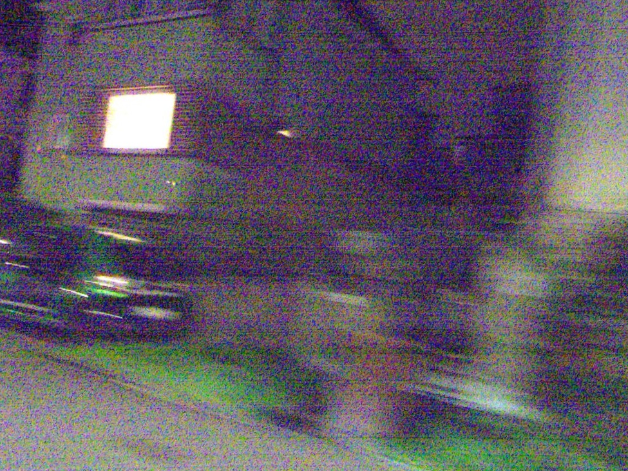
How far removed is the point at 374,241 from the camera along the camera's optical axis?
833cm

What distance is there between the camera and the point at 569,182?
857 cm

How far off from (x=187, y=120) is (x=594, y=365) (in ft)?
34.1

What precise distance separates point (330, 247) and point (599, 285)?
13.8 ft

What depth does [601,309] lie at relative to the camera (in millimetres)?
4685

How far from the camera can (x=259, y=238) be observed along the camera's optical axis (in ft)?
29.9

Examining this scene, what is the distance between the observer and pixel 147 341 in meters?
9.66

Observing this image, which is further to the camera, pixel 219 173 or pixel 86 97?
pixel 86 97

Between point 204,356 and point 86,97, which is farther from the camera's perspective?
point 86,97

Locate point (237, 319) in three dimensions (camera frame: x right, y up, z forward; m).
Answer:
(-1.06, -1.15, 9.06)

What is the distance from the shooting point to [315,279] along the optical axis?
27.7 ft

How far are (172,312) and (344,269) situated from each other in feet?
7.88

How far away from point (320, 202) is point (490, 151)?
24.7 metres

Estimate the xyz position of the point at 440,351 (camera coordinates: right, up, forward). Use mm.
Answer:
(1730, -1523, 8490)

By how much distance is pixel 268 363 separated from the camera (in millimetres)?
8209

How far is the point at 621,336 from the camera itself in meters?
4.68

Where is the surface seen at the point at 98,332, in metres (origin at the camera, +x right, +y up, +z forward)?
(-2.65, -1.17, 8.02)

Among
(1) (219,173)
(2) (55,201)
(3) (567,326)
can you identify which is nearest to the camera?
(3) (567,326)

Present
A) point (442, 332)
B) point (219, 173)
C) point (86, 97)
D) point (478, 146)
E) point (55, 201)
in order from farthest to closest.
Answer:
point (478, 146) > point (55, 201) > point (86, 97) > point (219, 173) > point (442, 332)

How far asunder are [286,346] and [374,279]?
4.79 feet

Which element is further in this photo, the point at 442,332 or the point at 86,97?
the point at 86,97

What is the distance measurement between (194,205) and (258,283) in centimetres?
468

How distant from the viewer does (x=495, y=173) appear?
31274 millimetres
